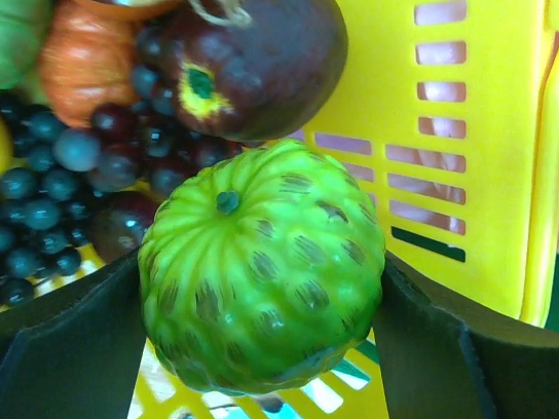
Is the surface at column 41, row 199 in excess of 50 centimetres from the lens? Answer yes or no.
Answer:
no
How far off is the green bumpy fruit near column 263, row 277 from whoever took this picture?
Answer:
In this image, the depth of the green bumpy fruit near column 263, row 277 is roughly 9.5 centimetres.
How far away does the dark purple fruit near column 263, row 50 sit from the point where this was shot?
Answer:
From where the picture was taken, the dark purple fruit near column 263, row 50 is about 14.3 centimetres away.
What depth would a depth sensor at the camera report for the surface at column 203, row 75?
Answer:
The z-distance from the camera to the surface at column 203, row 75 is 14.6 centimetres.
